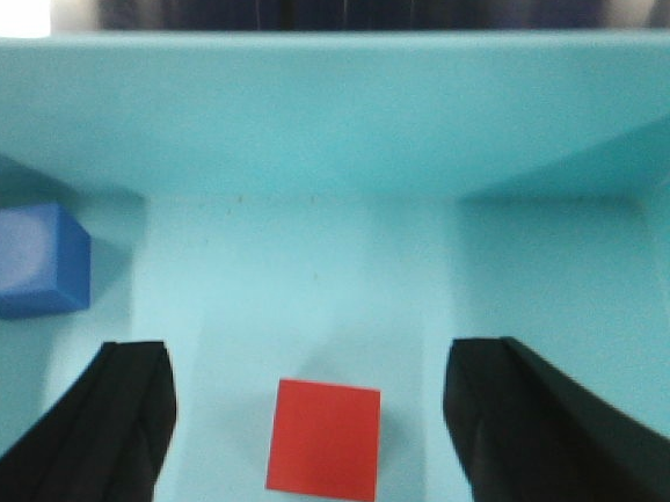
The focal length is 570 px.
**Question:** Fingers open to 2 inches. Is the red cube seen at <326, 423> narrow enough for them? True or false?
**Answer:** true

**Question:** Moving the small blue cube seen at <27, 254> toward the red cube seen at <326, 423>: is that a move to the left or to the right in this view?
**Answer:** right

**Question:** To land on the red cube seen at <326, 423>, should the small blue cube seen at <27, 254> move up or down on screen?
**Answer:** down

